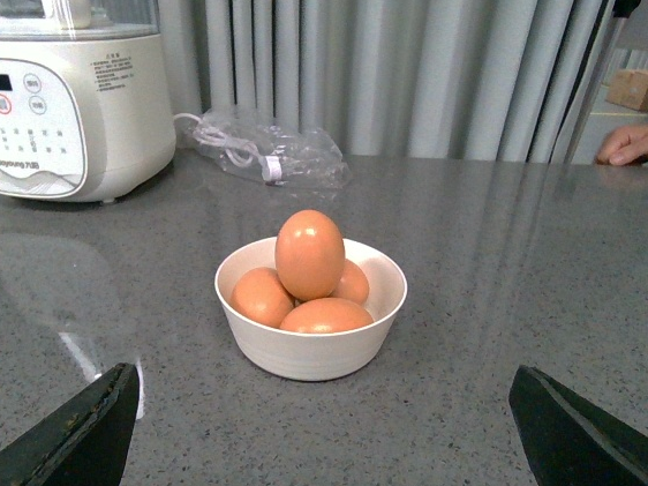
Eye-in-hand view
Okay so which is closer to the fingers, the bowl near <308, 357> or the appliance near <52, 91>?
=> the bowl
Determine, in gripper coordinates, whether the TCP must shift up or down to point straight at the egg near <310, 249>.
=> down
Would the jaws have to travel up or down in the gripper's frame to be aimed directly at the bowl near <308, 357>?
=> down
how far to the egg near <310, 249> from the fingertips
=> roughly 16.7 centimeters
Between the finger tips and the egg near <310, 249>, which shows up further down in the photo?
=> the finger tips
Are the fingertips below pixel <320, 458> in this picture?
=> no
